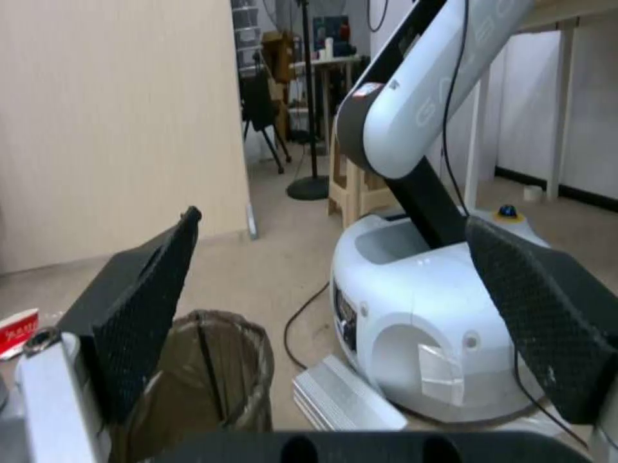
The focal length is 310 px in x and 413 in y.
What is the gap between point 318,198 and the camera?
1.984 meters

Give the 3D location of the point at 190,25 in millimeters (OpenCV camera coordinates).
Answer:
(-528, -682, 1378)

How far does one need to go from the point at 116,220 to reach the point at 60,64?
0.535m

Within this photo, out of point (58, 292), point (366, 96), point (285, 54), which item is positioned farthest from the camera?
point (285, 54)

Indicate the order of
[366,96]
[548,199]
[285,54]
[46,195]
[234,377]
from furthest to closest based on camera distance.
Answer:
[285,54]
[548,199]
[46,195]
[366,96]
[234,377]

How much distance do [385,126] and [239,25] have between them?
4.251 meters

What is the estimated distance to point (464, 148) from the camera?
1.867 metres

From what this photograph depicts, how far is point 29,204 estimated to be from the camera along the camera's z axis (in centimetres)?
137.8

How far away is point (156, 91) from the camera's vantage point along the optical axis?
55.23 inches

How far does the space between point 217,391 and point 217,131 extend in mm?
1139

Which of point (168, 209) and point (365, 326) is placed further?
point (168, 209)

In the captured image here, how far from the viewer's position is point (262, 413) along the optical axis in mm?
378

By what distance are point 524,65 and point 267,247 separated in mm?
1608

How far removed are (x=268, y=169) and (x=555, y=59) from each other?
2012 mm

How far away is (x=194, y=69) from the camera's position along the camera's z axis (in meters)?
1.420

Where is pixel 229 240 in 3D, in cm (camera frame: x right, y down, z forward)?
(-39.8, 3.8, 154.7)

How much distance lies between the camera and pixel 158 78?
1.394 meters

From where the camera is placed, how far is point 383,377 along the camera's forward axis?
64.7cm

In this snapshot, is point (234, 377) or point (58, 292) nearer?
point (234, 377)

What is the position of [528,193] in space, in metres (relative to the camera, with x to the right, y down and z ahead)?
(1.150, -0.148, 1.637)

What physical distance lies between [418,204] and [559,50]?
1.371m

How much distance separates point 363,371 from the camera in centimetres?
69.2

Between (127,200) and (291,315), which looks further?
(127,200)
